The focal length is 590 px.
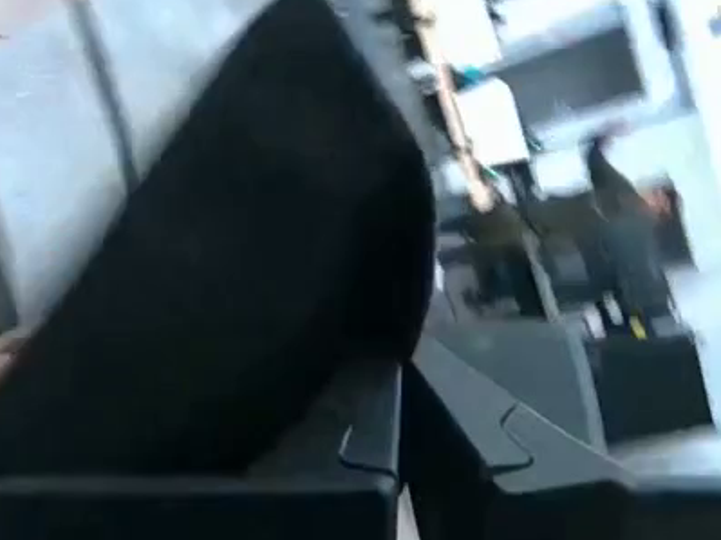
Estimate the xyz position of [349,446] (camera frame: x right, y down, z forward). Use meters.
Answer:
(-0.001, 0.019, 0.062)

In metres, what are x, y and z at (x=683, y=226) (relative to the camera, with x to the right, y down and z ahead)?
(1.652, -0.224, 3.041)

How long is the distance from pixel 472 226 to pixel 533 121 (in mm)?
730

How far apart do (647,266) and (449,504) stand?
301.6 centimetres

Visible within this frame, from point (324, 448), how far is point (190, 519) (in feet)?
0.098

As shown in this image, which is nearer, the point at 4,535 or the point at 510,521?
the point at 4,535

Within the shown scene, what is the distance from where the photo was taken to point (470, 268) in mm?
2958

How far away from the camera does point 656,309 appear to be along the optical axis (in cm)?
277.2

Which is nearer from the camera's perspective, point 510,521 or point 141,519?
point 141,519

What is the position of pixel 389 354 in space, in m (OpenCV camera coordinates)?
(0.004, 0.013, 0.089)

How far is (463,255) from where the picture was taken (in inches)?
116.59

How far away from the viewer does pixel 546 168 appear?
10.453ft

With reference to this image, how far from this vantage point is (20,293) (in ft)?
1.274

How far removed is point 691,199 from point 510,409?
11.312ft

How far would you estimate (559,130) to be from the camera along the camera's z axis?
10.301ft

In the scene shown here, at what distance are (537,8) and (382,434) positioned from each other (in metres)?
3.498

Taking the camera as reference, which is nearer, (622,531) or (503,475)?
(622,531)

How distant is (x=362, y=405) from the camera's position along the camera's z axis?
7.2cm

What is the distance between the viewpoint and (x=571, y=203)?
2887 mm

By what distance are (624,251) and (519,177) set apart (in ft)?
2.013

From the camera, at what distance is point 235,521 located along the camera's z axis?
1.29 inches
